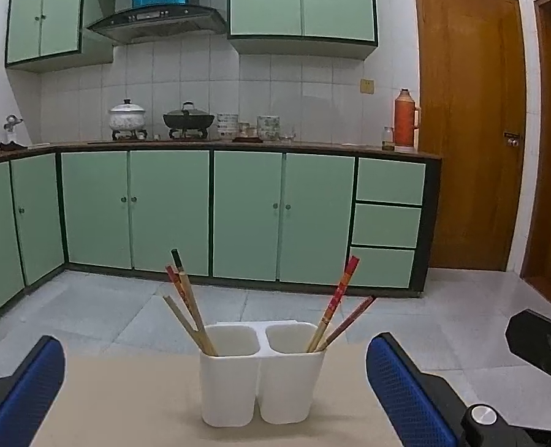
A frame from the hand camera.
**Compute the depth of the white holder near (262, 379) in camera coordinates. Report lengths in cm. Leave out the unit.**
42.4

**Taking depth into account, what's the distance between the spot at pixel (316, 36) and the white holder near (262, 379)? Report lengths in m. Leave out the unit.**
1.790

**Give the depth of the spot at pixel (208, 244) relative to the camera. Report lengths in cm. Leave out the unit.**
198.8

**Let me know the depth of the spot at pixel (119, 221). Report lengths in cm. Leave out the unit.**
198.4

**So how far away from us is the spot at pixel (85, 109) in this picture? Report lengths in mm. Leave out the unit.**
2342

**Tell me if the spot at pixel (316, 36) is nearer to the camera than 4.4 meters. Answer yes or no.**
Yes

